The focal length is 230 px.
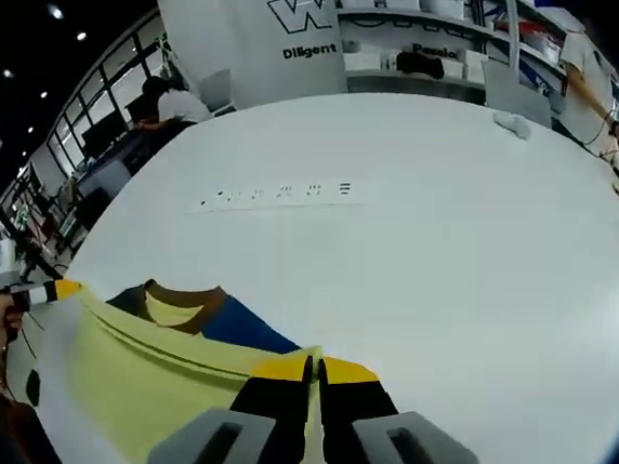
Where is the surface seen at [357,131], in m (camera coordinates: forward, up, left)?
(0.439, 0.212, -0.100)

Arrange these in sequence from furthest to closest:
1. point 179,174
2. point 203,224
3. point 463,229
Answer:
point 179,174 > point 203,224 > point 463,229

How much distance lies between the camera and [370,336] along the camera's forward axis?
0.555ft

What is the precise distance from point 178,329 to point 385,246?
0.237 m

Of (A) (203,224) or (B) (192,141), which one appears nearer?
(A) (203,224)

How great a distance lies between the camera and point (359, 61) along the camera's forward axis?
1.347 metres

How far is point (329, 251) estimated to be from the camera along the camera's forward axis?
238 mm

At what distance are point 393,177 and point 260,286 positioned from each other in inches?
9.16

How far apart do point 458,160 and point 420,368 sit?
0.342 metres

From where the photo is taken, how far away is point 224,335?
184mm

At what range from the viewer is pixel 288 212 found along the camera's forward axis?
29.3cm

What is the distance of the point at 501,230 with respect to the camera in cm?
21.2

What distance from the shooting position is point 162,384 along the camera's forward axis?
0.146 meters

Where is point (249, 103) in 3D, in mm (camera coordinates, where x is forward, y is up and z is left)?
(2180, 1438, 651)

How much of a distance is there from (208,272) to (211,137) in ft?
1.745

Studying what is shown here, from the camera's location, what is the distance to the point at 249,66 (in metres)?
1.872

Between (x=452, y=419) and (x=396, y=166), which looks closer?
(x=452, y=419)

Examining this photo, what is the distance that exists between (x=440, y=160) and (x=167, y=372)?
47.2 cm

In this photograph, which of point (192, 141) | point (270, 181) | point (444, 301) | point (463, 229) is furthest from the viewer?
point (192, 141)

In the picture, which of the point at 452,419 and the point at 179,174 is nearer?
the point at 452,419

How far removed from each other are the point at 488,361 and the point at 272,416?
18.5cm

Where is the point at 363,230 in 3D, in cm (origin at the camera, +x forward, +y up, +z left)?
(24.9, 0.2, -5.9)

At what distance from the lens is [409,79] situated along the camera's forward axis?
1.689m
